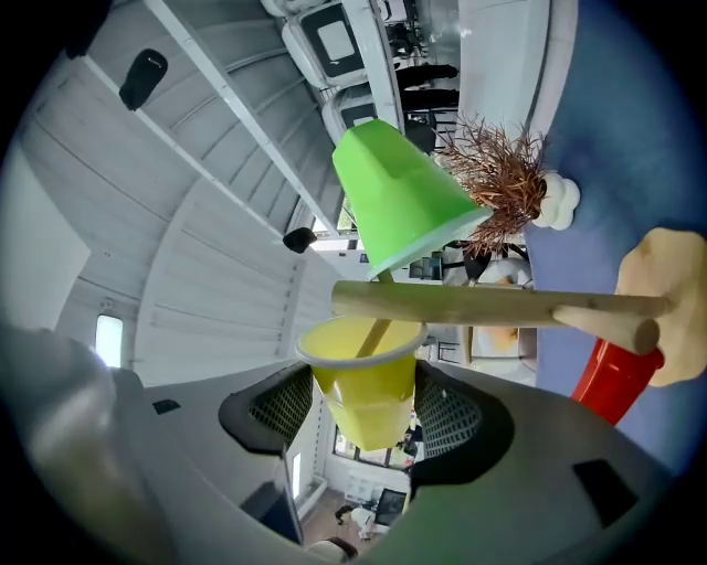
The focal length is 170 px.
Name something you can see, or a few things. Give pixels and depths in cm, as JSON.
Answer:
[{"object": "yellow plastic cup", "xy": [367, 370], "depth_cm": 6.6}, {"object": "wooden mug tree", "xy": [486, 306], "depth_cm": 6.7}]

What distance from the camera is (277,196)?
1.048 meters

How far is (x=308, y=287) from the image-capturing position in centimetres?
322.7

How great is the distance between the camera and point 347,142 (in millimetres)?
69

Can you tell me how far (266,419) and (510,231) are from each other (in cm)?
34.1

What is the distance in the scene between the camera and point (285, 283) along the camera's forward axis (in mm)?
2594

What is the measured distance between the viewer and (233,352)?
1.670m

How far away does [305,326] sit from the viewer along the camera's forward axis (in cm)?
316.0

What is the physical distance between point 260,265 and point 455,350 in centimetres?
364.3

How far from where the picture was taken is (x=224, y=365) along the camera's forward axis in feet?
5.020

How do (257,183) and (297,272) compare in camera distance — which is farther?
(297,272)

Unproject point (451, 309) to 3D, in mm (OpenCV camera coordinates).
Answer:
(41, 13, 72)

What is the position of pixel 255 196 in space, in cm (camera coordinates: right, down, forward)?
(-66.2, -53.1, 87.1)

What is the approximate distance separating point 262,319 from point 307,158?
218.0cm

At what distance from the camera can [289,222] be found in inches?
47.15

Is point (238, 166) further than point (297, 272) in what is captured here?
No

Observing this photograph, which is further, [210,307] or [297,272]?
[297,272]

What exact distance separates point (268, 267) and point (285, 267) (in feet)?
1.175
